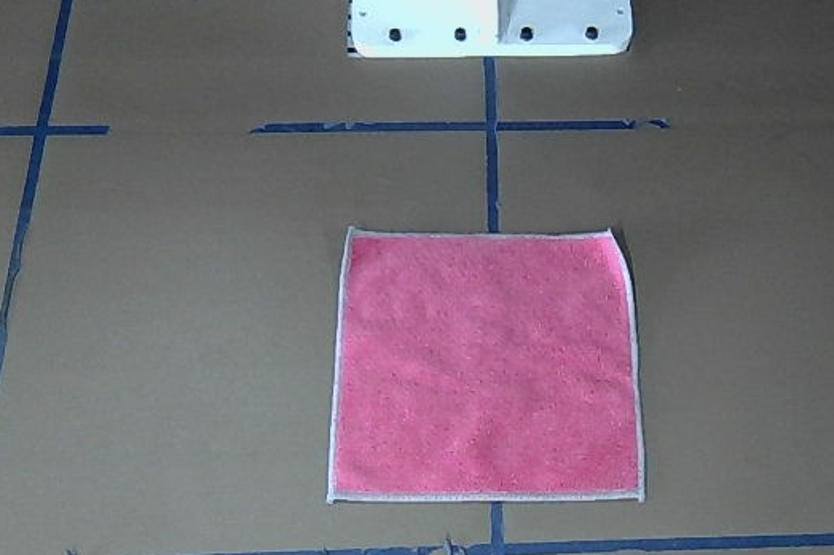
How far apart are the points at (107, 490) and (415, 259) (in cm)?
30.6
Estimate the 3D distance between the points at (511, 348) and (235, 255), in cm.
25.1
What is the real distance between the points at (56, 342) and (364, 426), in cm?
26.1
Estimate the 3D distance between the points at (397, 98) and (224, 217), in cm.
19.4
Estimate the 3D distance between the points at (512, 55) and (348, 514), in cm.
46.0
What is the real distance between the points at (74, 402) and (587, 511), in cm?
41.6
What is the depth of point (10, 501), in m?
0.84
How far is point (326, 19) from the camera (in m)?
1.04
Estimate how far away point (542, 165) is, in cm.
98.2
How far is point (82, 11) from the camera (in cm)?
102.6
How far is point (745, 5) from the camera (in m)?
1.07
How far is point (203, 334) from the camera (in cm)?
89.8
